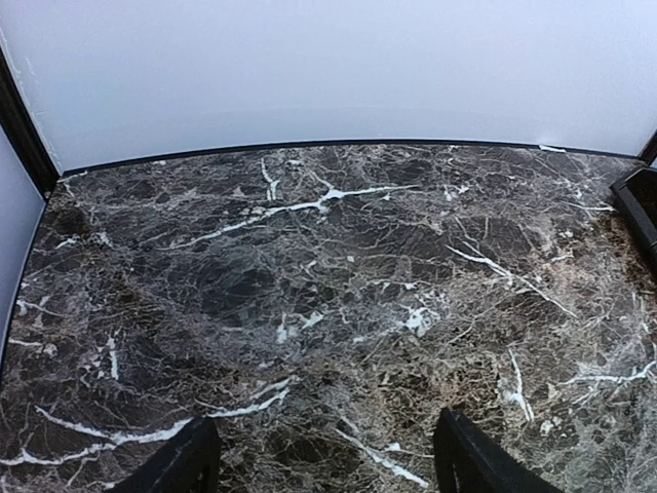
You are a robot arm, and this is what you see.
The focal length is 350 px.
Question: quick check: the spot at pixel (486, 138) or the spot at pixel (98, 340) closer to cam?
Answer: The spot at pixel (98, 340)

Question: quick check: the spot at pixel (353, 41) or the spot at pixel (217, 371) closer to cam?
Answer: The spot at pixel (217, 371)

Question: quick check: the spot at pixel (292, 380) or the spot at pixel (243, 153) closer to cam?
Answer: The spot at pixel (292, 380)

Question: For this image, determine the depth of the spot at pixel (163, 292).
Answer: Approximately 29.6 cm

Question: How far are the spot at pixel (217, 371) and the spot at pixel (163, 292) from each other?
Answer: Approximately 9.1 cm

Question: I want to know how far the spot at pixel (98, 340) is from the spot at pixel (292, 380).
Answer: Approximately 17.5 cm

Question: What's the length of the vector from the spot at pixel (243, 153) to the spot at pixel (353, 41)?
Answer: Approximately 18.7 cm

